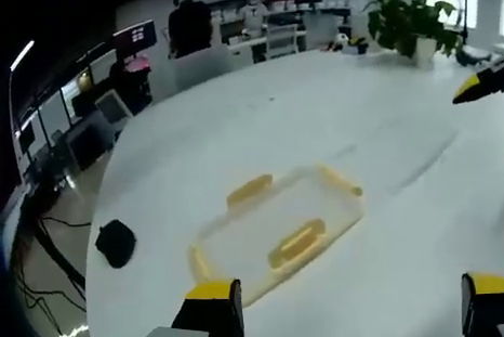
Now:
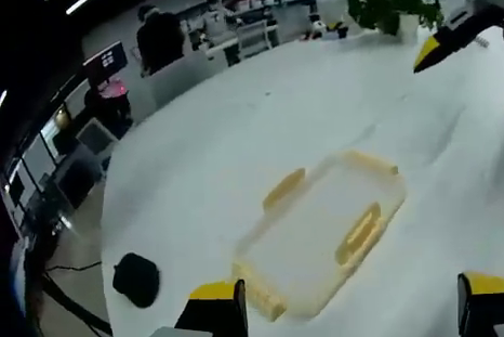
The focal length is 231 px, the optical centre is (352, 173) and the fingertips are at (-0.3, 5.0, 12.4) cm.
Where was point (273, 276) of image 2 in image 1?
[221, 265]
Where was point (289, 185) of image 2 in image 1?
[254, 188]
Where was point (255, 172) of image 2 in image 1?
[236, 171]
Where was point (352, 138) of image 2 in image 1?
[330, 154]
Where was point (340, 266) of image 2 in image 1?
[272, 269]
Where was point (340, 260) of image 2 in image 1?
[273, 264]
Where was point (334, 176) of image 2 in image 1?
[303, 186]
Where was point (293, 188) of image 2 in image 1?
[259, 191]
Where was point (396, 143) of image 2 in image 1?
[372, 166]
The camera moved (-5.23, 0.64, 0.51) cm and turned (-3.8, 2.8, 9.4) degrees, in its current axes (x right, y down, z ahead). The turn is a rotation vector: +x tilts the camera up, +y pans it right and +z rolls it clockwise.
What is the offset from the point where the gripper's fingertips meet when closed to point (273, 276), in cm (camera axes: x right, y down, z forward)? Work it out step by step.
Same point in image 1: (221, 265)
Lens distortion: too large to triangulate
Estimated depth ≈ 18.6 cm
Right of the camera ≈ -7.2 cm
Down from the camera ≈ 9.4 cm
Offset = (right, down, depth) − fingertips = (-7.2, 9.4, 18.6) − (-0.3, 5.0, 12.4) = (-6.9, 4.4, 6.2) cm
Between the fingers? no
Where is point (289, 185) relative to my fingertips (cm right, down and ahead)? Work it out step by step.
Same point in image 1: (254, 188)
Lens distortion: too large to triangulate
Estimated depth ≈ 23.2 cm
Right of the camera ≈ -6.5 cm
Down from the camera ≈ 1.3 cm
Offset = (right, down, depth) − fingertips = (-6.5, 1.3, 23.2) − (-0.3, 5.0, 12.4) = (-6.2, -3.7, 10.8) cm
Between the fingers? no
